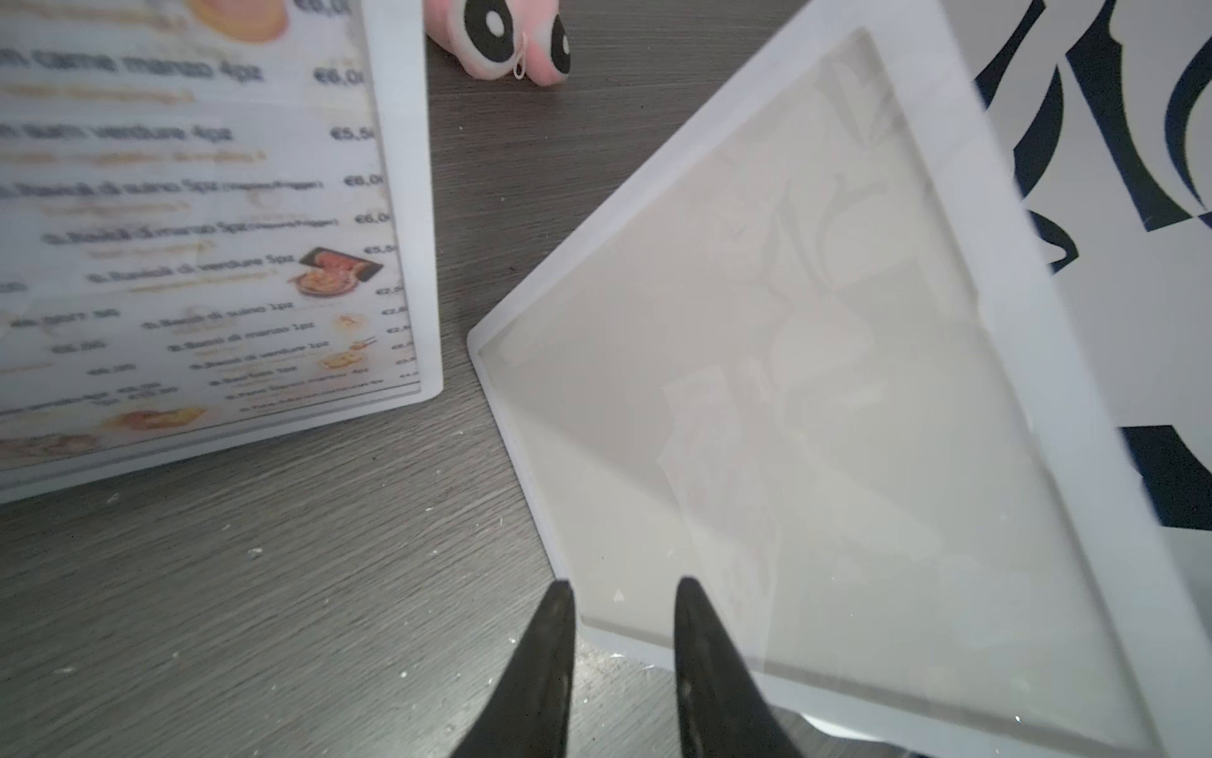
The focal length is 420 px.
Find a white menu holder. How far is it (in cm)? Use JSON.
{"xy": [789, 383], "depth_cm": 12.1}
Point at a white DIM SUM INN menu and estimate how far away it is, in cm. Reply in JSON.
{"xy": [221, 311], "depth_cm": 12.3}
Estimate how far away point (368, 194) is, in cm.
10.9
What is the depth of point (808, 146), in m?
0.100
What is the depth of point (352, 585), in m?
0.192
